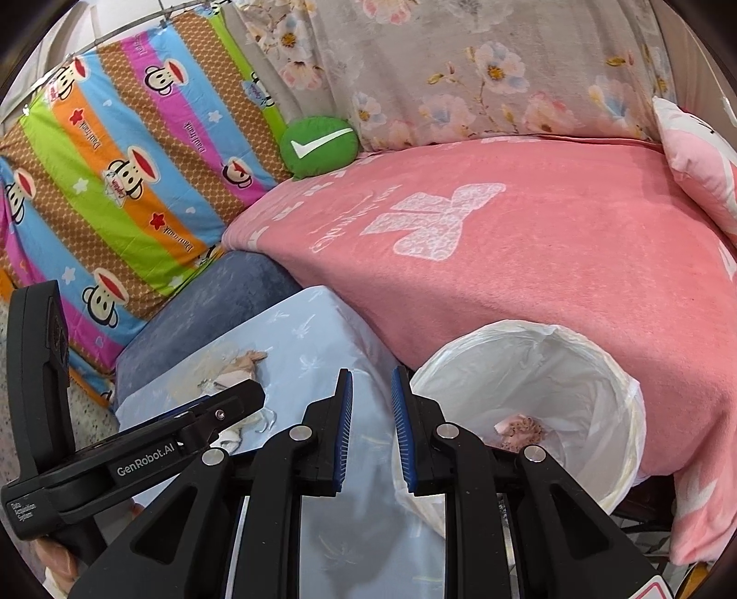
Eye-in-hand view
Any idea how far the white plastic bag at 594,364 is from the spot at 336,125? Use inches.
Looks like 50.3 in.
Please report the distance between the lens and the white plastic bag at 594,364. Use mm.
About 230 mm.
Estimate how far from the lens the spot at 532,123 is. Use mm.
Approximately 612 mm.
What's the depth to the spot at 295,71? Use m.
About 0.864 m from the camera.
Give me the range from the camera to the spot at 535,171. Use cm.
About 48.4 cm.
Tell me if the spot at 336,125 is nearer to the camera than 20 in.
No.
